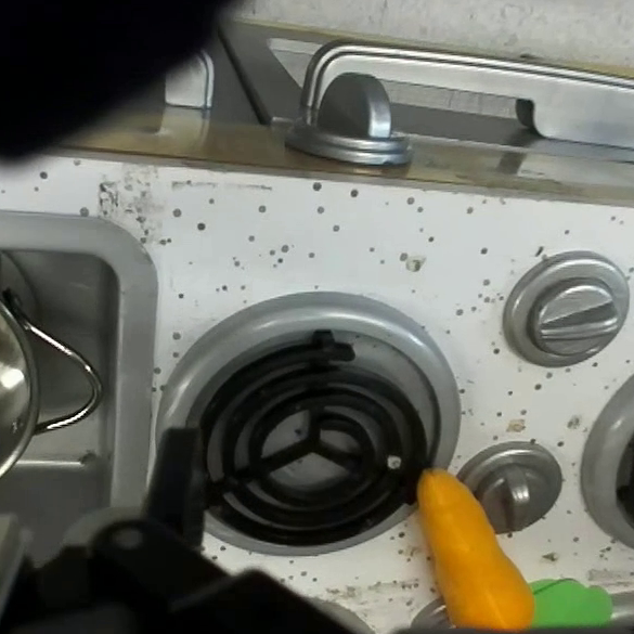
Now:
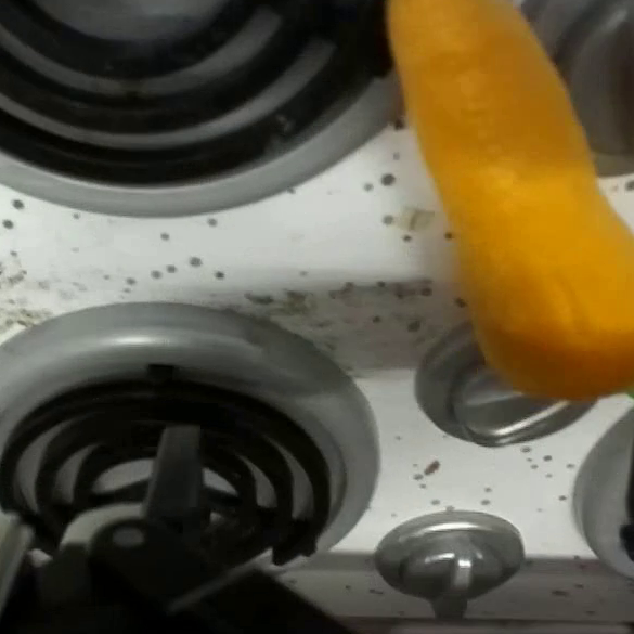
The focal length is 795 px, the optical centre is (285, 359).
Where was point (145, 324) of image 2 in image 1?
hidden
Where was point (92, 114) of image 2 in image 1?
[281, 516]
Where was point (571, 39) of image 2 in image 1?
[483, 486]
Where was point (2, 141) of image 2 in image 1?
[236, 527]
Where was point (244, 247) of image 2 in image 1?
[328, 565]
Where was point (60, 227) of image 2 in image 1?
[237, 558]
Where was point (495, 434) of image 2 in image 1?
out of view
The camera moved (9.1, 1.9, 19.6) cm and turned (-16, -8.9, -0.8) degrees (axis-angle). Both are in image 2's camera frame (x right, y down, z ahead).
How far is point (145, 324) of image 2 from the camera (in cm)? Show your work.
Match in image 1: hidden, so can't triangulate
Estimated depth ≈ 20.5 cm
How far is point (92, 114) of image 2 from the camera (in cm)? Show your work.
Match in image 1: (281, 516)
Lens distortion: small
With the camera's turn undone = (281, 516) rotated by (16, 8.9, 0.8) degrees = (405, 293)
Shift in x = 405 − 92 = 313 px
Pixels from centre = 405 − 285 = 120 px
Depth = (focal length × move right − pixels from centre × move ahead) ÷ shift = (795 × 9.1 − 120 × 19.6) ÷ 313 = (7234.5 − 2352) ÷ 313 = 4882.5 ÷ 313 = 15.6 cm
